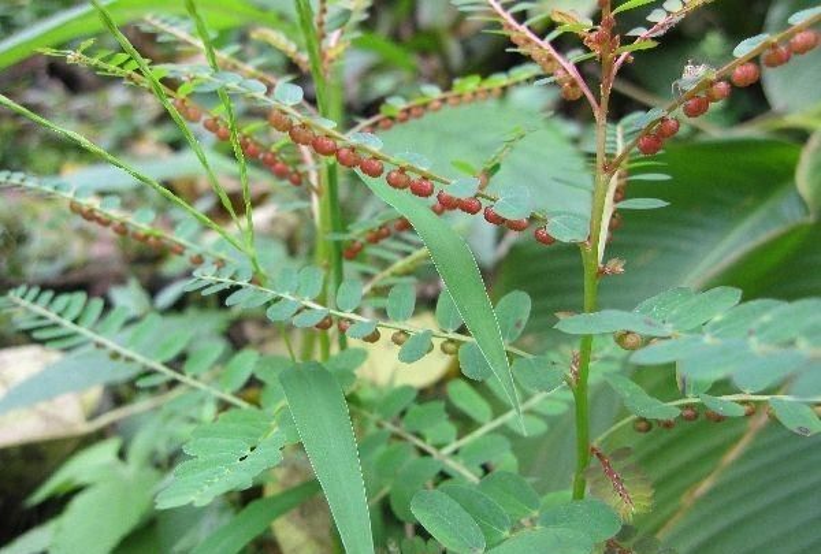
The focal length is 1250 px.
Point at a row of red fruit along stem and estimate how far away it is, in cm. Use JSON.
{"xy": [725, 88], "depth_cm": 16.4}
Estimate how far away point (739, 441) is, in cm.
23.3
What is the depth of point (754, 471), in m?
0.228
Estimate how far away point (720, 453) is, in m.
0.234
